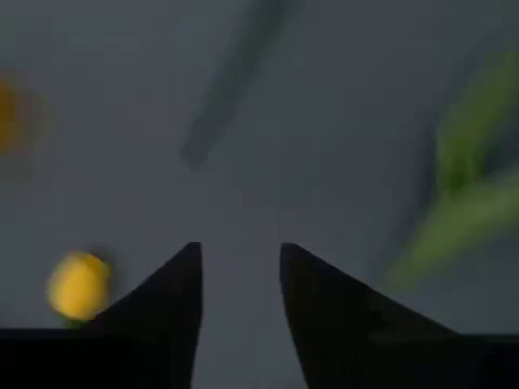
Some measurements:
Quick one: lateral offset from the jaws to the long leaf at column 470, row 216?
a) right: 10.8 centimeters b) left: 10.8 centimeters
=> a
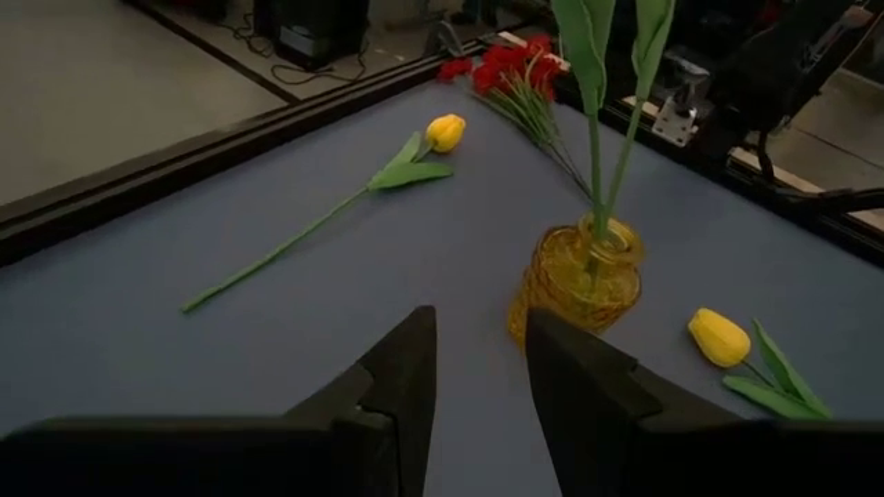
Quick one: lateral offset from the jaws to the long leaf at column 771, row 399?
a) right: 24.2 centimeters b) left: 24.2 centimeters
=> a
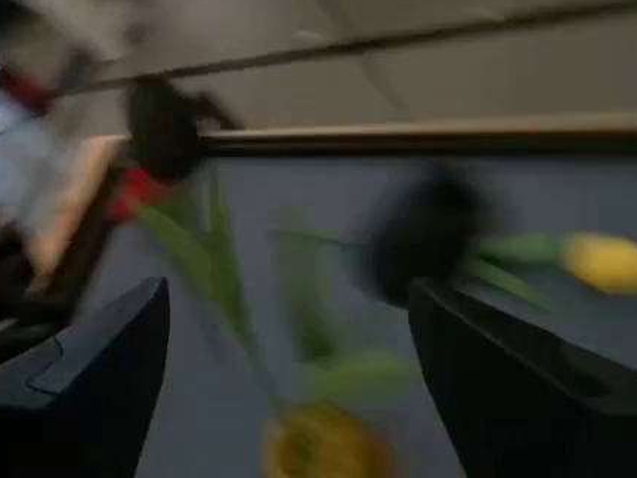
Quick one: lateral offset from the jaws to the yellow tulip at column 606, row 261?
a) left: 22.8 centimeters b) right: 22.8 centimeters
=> b
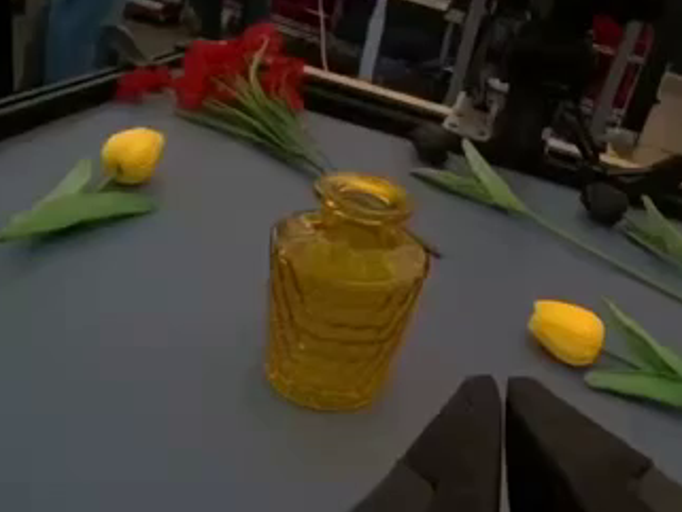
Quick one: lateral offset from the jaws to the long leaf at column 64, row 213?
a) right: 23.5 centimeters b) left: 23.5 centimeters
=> b
